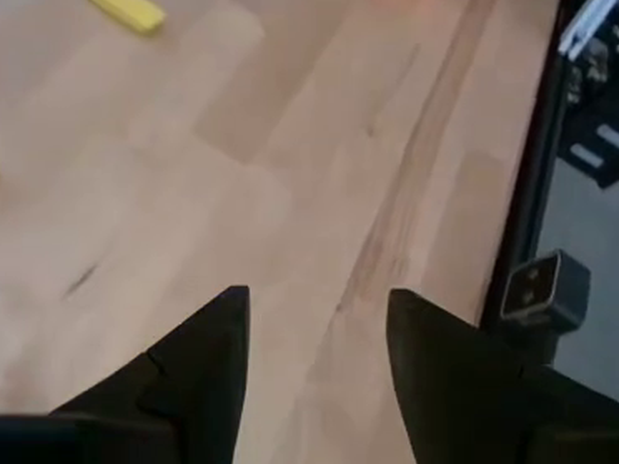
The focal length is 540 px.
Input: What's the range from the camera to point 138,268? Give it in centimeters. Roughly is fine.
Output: ~31cm
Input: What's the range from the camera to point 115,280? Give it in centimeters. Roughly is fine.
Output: ~30cm
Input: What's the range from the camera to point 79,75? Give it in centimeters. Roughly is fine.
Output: ~35cm
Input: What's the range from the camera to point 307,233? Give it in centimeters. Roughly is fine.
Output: ~36cm
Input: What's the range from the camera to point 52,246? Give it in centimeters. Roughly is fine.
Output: ~29cm
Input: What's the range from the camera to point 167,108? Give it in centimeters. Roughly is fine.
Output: ~36cm
